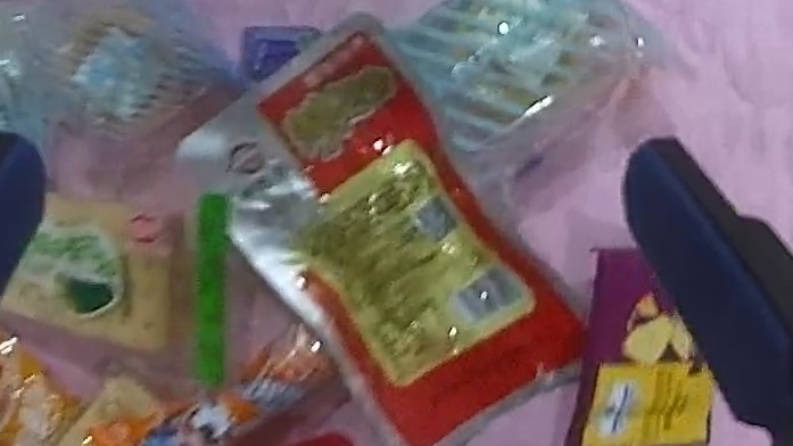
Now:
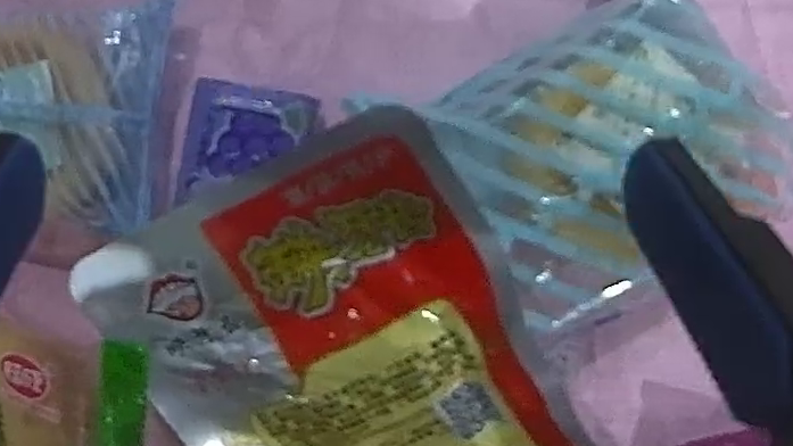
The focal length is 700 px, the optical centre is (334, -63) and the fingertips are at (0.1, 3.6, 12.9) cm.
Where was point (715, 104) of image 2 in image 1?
[564, 0]
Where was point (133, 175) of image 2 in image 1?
[209, 90]
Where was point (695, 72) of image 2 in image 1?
out of view
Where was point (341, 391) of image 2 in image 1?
[350, 209]
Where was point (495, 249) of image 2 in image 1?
[433, 99]
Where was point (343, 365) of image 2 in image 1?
[351, 191]
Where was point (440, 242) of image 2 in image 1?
[401, 99]
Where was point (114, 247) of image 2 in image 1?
[202, 130]
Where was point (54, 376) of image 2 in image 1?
[165, 224]
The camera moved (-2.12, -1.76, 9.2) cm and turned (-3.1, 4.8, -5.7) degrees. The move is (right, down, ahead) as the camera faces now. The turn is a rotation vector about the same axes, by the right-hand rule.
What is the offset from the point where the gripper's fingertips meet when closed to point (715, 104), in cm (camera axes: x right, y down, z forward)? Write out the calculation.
Same point in image 1: (564, 0)
Lens distortion: too large to triangulate
Depth by eye ≈ 12.6 cm
Right of the camera ≈ 7.9 cm
Down from the camera ≈ 3.4 cm
Offset = (right, down, depth) − fingertips = (7.9, 3.4, 12.6) − (0.1, 3.6, 12.9) = (7.8, -0.2, -0.3) cm
Between the fingers? no
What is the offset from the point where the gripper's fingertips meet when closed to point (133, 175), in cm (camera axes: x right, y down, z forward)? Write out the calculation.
Same point in image 1: (209, 90)
Lens distortion: too large to triangulate
Depth by eye ≈ 15.5 cm
Right of the camera ≈ -4.8 cm
Down from the camera ≈ 5.7 cm
Offset = (right, down, depth) − fingertips = (-4.8, 5.7, 15.5) − (0.1, 3.6, 12.9) = (-4.9, 2.1, 2.6) cm
Between the fingers? no
